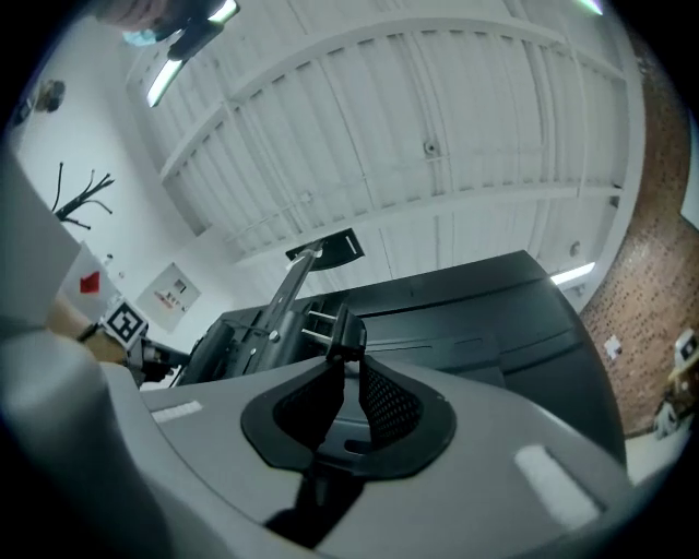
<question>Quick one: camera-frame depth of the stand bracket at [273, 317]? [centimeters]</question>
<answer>29.1 cm</answer>
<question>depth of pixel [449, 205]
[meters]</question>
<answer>1.184 m</answer>
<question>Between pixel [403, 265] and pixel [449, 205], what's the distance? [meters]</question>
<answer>0.855 m</answer>
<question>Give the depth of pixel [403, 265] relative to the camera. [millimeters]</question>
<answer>1875 mm</answer>
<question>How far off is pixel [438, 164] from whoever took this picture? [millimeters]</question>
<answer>1135 mm</answer>
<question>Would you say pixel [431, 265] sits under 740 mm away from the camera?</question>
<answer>no</answer>
